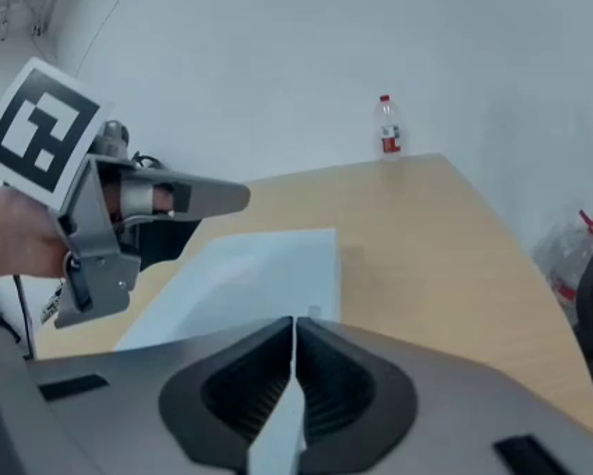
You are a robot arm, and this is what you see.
Operator: How long would a straight line from the surface at (288, 118) to the surface at (462, 284) be?
Options: 1502 mm | 2838 mm | 795 mm
Robot: 795 mm
Operator: From where this photo was taken, how far away is the surface at (288, 118)?
Options: 427 mm | 758 mm
Robot: 758 mm
Operator: Which lies at the greater depth: the surface at (133, 312) or the surface at (292, 208)?
Options: the surface at (292, 208) | the surface at (133, 312)
Robot: the surface at (292, 208)
